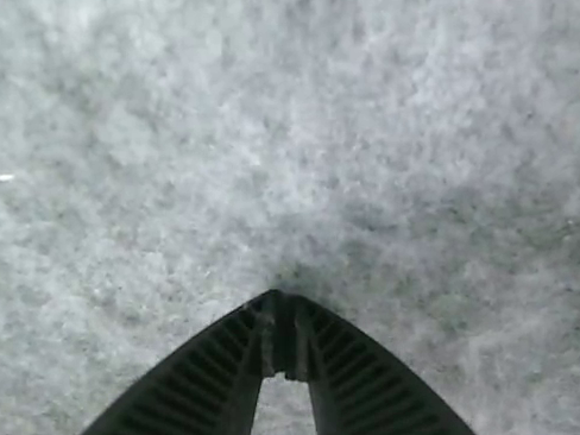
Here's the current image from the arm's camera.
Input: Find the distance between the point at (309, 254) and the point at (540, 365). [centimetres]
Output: 6
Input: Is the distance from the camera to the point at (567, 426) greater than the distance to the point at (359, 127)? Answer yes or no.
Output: Yes
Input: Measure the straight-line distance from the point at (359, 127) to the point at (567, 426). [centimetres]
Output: 9
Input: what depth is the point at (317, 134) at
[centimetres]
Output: 11
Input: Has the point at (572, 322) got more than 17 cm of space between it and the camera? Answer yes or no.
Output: No
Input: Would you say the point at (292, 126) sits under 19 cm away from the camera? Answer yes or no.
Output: Yes
